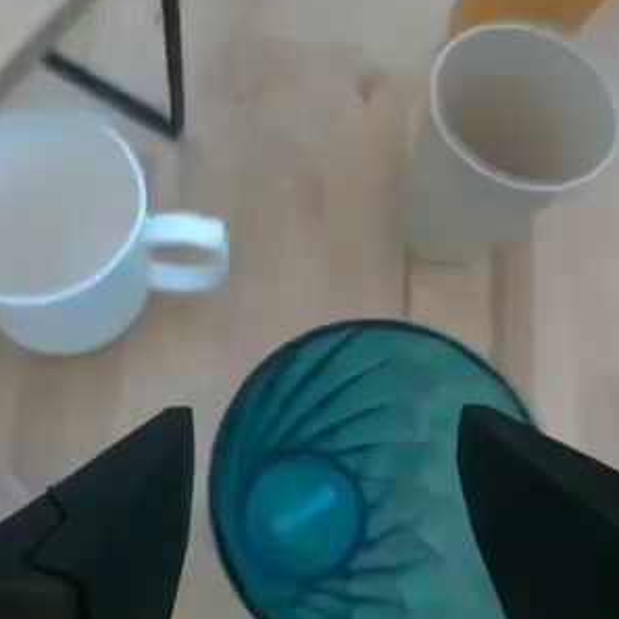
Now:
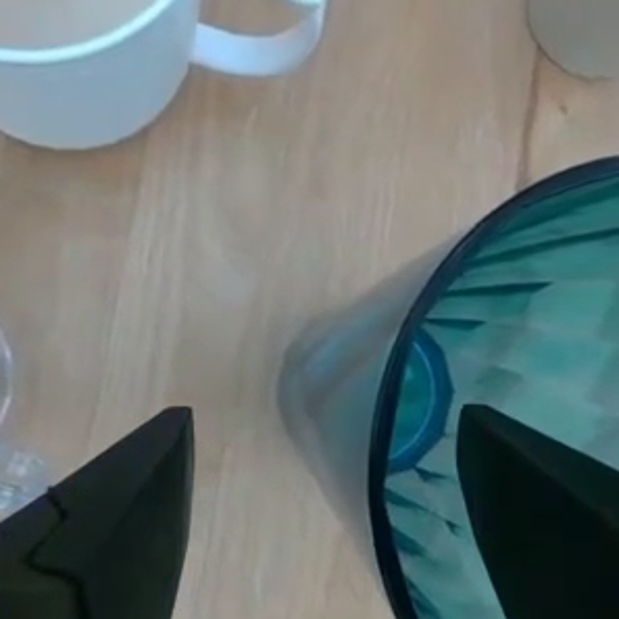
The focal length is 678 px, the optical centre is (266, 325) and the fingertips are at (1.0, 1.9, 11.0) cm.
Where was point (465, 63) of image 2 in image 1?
[352, 264]
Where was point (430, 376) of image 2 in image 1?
[350, 494]
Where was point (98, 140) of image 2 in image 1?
[89, 347]
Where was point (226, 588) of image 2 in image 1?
out of view
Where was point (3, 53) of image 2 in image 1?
[21, 299]
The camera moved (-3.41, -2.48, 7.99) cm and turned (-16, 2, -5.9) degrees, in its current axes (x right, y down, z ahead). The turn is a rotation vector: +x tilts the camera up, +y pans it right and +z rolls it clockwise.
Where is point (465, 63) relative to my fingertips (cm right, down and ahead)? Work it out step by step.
Same point in image 1: (352, 264)
Lens distortion: small
Without the rotation = (352, 264) rotated by (16, -2, 5.9) degrees = (349, 73)
Parallax in x = 349 − 465 = -116 px
Pixels from centre = 349 − 266 = 83 px
Depth = (focal length × move right − pixels from centre × move ahead) / parallax = (678 × (-3.41) − 83 × 7.99) / (-116) = (-2311.98 − 663.17) / (-116) = -2975.15 / (-116) = 25.6 cm
Right of the camera = (x − centre x) × depth / focal length = (465 − 266) × 25.6 / 678 = 7.5 cm
Down from the camera = (y − centre y) × depth / focal length = (63 − 325) × 25.6 / 678 = -9.9 cm
From the fingertips = (right, down, depth) − fingertips = (7.5, -9.9, 25.6) − (1.0, 1.9, 11.0) = (6.5, -11.8, 14.6) cm
Between the fingers? no
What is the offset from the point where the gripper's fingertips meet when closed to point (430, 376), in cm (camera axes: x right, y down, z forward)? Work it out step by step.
Same point in image 1: (350, 494)
Lens distortion: small
Without the rotation = (350, 494) rotated by (16, -2, 5.9) degrees = (316, 308)
Parallax in x = 316 − 430 = -114 px
Pixels from centre = 316 − 266 = 50 px
Depth = (focal length × move right − pixels from centre × move ahead) / parallax = (678 × (-3.41) − 50 × 7.99) / (-114) = (-2311.98 − 399.5) / (-114) = -2711.48 / (-114) = 23.8 cm
Right of the camera = (x − centre x) × depth / focal length = (430 − 266) × 23.8 / 678 = 5.8 cm
Down from the camera = (y − centre y) × depth / focal length = (376 − 325) × 23.8 / 678 = 1.8 cm
From the fingertips = (right, down, depth) − fingertips = (5.8, 1.8, 23.8) − (1.0, 1.9, 11.0) = (4.8, -0.1, 12.8) cm
Between the fingers? no
